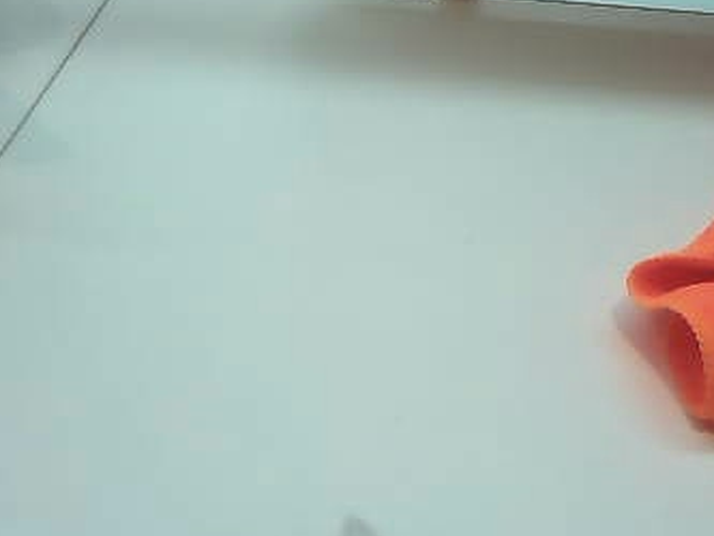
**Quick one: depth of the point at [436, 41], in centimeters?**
That's 54 cm.

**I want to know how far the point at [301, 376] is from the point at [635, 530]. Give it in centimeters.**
11 cm or so.

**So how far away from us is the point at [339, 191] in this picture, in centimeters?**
Depth: 41 cm.

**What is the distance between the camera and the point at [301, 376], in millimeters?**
316 mm from the camera.

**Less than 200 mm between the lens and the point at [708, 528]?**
Nope.

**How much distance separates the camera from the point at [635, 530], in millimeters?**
Its depth is about 271 mm.

